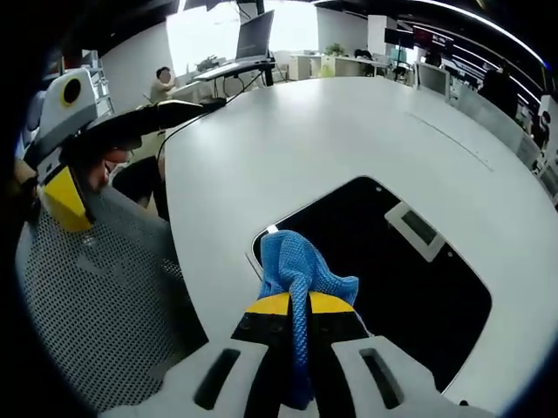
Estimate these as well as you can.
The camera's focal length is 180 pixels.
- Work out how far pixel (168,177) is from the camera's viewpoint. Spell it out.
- Twenty-five centimetres
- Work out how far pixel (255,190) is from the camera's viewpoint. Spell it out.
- Twenty-one centimetres
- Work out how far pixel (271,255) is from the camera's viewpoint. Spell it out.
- Thirteen centimetres
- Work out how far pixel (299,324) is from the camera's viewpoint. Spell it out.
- Eight centimetres
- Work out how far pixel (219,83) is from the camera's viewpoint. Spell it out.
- One hundred ninety-five centimetres
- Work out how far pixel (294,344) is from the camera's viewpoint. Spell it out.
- Seven centimetres
